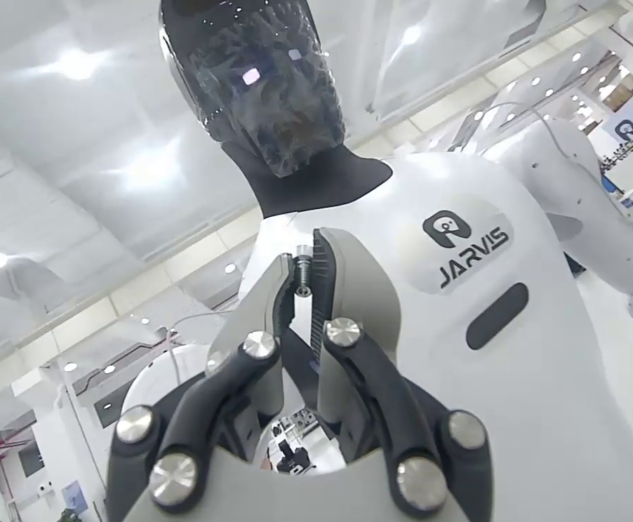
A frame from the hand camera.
Input: Find the distance between the surface at (210, 43) and the camera.
[A] 0.64 m
[B] 0.14 m
[C] 0.30 m
[D] 0.07 m
Output: [C]
Input: Find the distance between the surface at (402, 49) and the camera.
[A] 7.04 m
[B] 4.41 m
Output: [B]
Input: Find the distance between the surface at (540, 8) and the camera.
[A] 4.65 m
[B] 2.19 m
[C] 1.03 m
[D] 0.48 m
Output: [A]
Input: Find the distance between the surface at (521, 415) and the camera.
[A] 0.39 m
[B] 0.27 m
Output: [B]
Input: Find the distance between the surface at (431, 93) and the camera.
[A] 5.35 m
[B] 2.71 m
[C] 20.90 m
[D] 10.58 m
Output: [A]
